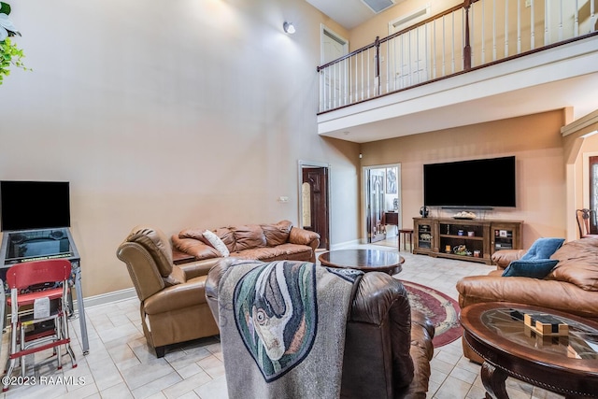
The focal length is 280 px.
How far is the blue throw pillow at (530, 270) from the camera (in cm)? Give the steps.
Edge pixels: (504, 269), (554, 269)
Actual span ≈ 34.9 cm
Span in the image = 554 − 504 = 50 px
Distance from the camera = focal length × actual span ÷ span in the image = 280 × 34.9 ÷ 50 = 195.4 cm
